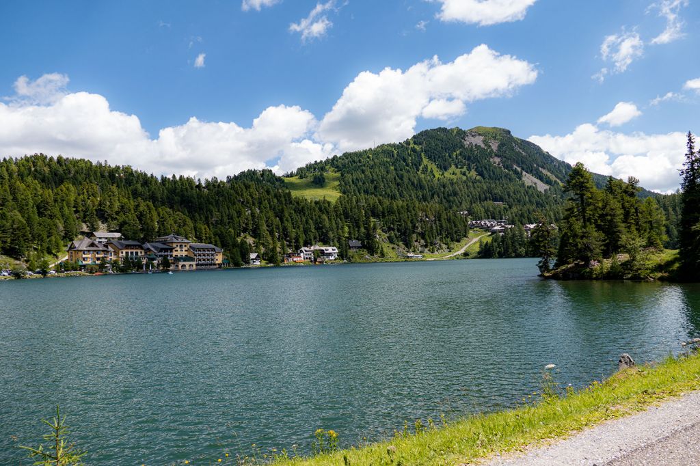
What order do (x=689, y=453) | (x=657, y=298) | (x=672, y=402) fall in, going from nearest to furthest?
(x=689, y=453), (x=672, y=402), (x=657, y=298)

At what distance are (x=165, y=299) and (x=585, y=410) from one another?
79.4 metres

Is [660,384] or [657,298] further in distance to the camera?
[657,298]

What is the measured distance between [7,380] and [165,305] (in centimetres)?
4179

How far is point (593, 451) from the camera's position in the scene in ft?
37.6

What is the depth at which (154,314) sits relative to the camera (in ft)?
196

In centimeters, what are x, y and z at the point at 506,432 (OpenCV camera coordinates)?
(558, 714, 1418)

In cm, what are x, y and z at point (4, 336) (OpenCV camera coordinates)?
(-3916, 1174, 4497)

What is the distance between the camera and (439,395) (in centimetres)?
2416

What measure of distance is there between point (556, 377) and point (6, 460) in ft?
100.0

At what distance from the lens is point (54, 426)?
443 inches

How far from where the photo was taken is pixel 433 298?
226ft

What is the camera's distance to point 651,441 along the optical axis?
11.6 meters

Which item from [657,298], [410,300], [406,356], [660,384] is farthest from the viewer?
[410,300]

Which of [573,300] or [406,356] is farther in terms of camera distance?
[573,300]

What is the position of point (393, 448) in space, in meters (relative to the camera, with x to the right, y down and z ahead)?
(1.50, 7.47, 13.74)

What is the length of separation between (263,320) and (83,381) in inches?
951

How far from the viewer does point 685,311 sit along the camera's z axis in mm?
44562

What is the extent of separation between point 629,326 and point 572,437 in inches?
1317

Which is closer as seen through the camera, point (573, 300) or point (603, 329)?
point (603, 329)

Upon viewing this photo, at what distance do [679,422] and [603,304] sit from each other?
46336mm

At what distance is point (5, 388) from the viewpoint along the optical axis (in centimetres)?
2791

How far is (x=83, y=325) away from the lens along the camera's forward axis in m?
50.9
